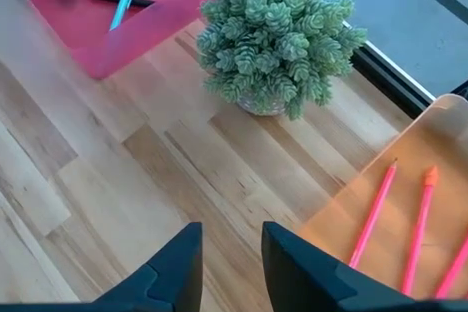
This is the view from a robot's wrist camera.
For the pink bin located at (104,49), what's the left/right correction for the gripper, in cm? Reply in plain English.

From here, 13.2 centimeters to the left.

Looking through the gripper camera, what's the vertical distance between the gripper's aim line and the pink bin located at (104,49), in cm? Reply in plain English.

6.6 centimeters up in the wrist view.

Tell me the along-axis distance from the gripper's tips to the pink bin located at (104,49). Use cm. Reply in plain English.

Looks like 31.9 centimeters.

